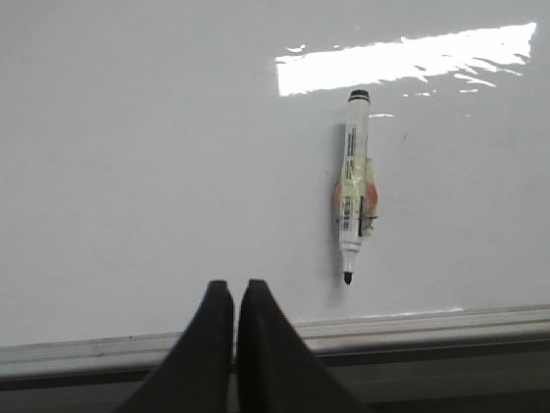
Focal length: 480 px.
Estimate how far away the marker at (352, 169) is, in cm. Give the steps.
Real span ≈ 13.5 cm
Edge pixels: (348, 284), (356, 90)
Span in the image = sqrt((356 - 348)^2 + (284 - 90)^2) = 194 px
Distance from the camera = focal length * real span / span in the image = 480 * 13.5 / 194 = 33.4 cm
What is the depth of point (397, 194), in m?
0.347
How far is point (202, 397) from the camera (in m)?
0.068
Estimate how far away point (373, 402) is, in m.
0.352
